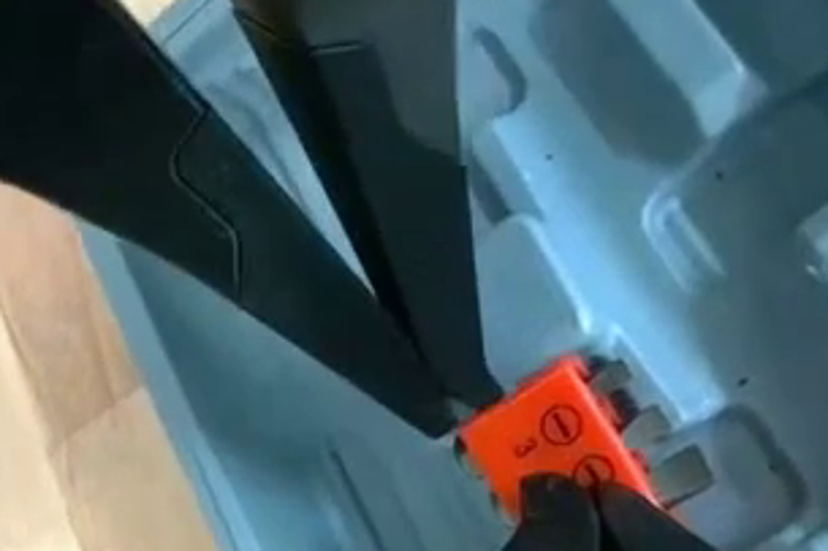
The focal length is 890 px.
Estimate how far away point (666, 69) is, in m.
0.118
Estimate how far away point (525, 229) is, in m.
0.120
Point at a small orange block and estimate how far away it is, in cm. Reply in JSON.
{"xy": [557, 435], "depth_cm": 11.2}
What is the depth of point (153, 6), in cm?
16.4
